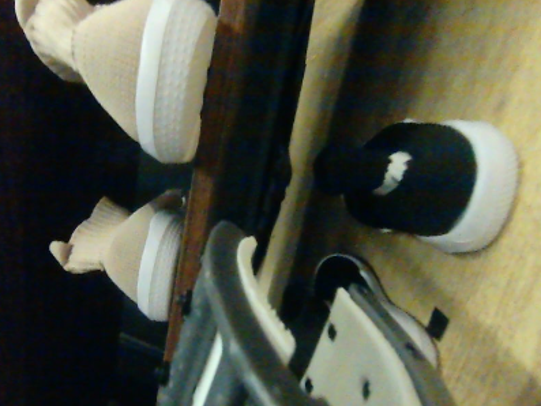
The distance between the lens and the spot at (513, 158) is 0.149 meters.
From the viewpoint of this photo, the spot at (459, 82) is 0.192 meters away.
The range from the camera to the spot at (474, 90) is 0.182 meters.
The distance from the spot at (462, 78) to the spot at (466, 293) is 0.094 meters.
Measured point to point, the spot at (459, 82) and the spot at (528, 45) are 0.033 meters apart.
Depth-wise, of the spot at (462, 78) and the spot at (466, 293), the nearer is the spot at (466, 293).
